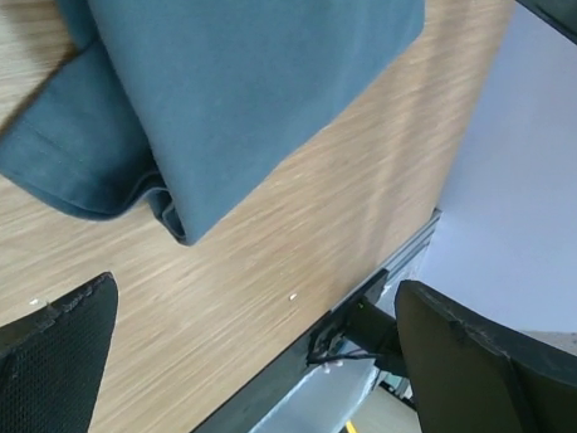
What left-right shift would put the TCP in line with the shirt at (x=233, y=39)?
left by 0.5 inches

Is the gripper going to be short of the shirt at (x=233, y=39) even after moving 3 inches in the direction it points? Answer yes or no.
yes

